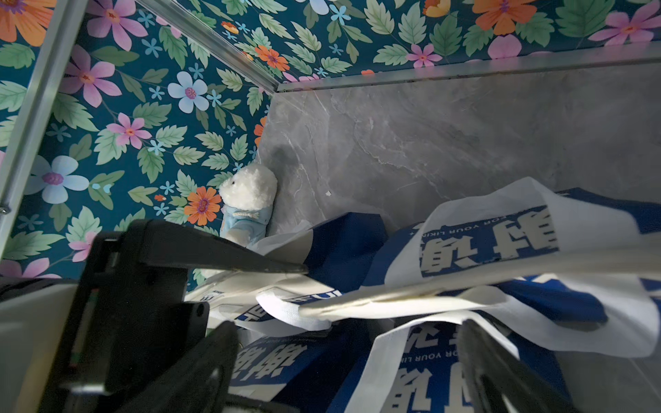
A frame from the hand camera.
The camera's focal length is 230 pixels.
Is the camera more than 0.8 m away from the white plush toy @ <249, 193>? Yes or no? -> No
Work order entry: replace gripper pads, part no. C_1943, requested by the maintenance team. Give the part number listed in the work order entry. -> C_1943
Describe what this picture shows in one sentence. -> A black gripper reaches over blue and white bags with printed lettering on a grey marbled surface, with a plush toy beside a floral-patterned wall.
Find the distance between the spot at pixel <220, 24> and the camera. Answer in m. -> Depth: 0.509 m.
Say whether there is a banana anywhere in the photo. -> No, there isn't.
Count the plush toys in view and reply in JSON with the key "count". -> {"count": 1}
